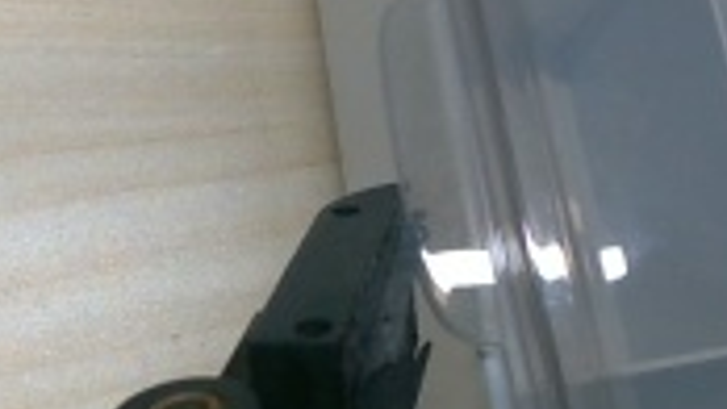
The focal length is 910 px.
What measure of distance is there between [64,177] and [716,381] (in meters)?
0.132

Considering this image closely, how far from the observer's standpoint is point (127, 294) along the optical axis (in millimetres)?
175

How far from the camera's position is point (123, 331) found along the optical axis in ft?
0.568

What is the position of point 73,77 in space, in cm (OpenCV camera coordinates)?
(-5.4, -2.5, 18.5)

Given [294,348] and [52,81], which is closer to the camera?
[294,348]

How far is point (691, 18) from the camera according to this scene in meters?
0.200

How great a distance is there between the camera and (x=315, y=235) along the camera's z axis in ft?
0.305

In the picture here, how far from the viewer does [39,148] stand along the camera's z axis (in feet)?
0.590

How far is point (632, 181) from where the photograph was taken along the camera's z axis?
189 mm

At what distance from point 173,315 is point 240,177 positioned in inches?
1.17

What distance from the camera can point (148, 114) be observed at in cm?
18.6

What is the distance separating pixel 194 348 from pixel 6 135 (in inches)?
2.04

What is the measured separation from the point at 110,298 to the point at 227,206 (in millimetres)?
27

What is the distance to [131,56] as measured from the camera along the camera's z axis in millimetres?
189

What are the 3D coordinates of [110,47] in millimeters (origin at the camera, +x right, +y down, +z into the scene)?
(-48, -31, 188)
